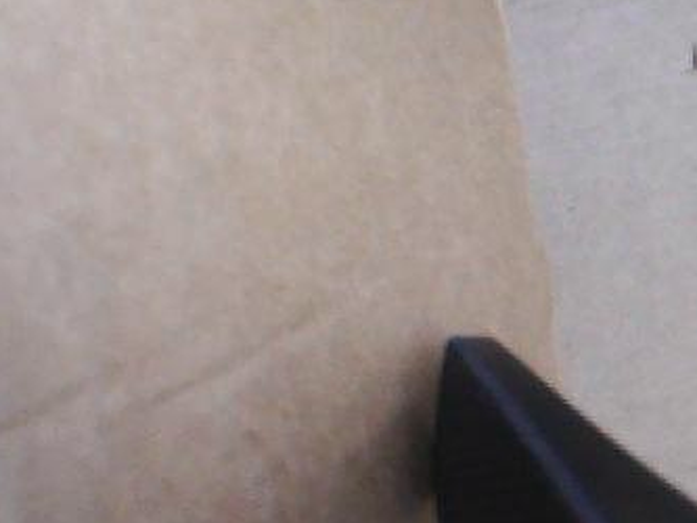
### Does the tray floor seen at (x=689, y=153) lie farther from the camera than point (x=229, y=172)? Format: JSON
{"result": true}

### What is the distance between the camera and point (x=273, y=350), in millimetres? Format: JSON
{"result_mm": 103}

### Checking: how far is point (x=220, y=358) from my camera right now, in millimetres? Format: JSON
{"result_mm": 95}

### depth from camera for point (x=622, y=304)
In millimetres, please. Format: JSON
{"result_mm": 188}

### I'd like the distance from the camera to point (x=17, y=17). In millimetres, please. Format: JSON
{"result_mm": 74}

### Say the depth of point (x=430, y=467). In millimetres, please. Format: JSON
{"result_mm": 128}

### How far away from the viewer does point (x=654, y=243) sit, in millimetres? Format: JSON
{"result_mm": 186}

